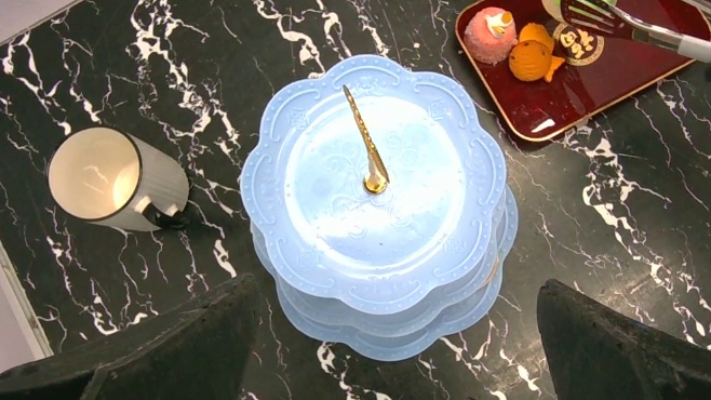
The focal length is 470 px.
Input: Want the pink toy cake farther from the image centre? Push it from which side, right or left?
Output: left
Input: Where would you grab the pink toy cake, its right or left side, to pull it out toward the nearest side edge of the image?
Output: right
